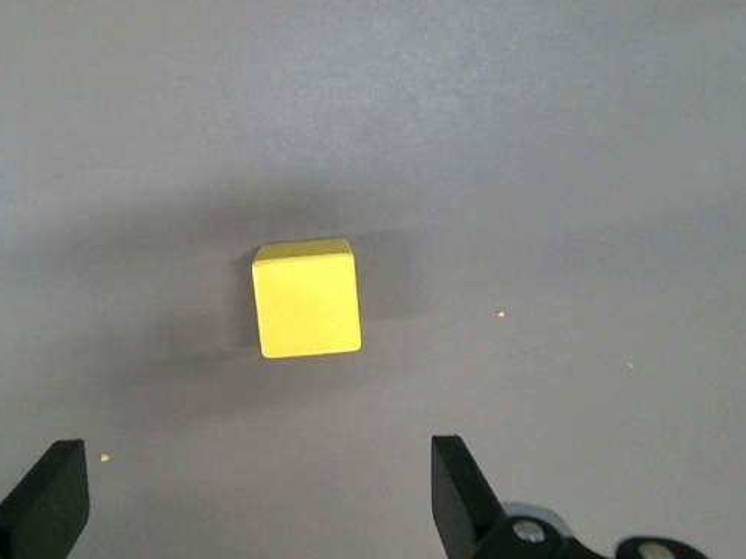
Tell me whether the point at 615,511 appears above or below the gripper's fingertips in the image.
Below
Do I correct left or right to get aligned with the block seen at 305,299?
Right
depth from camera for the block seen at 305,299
0.281 m
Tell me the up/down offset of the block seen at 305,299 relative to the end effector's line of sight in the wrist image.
Up 0.015 m
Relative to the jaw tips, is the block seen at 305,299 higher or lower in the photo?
Higher
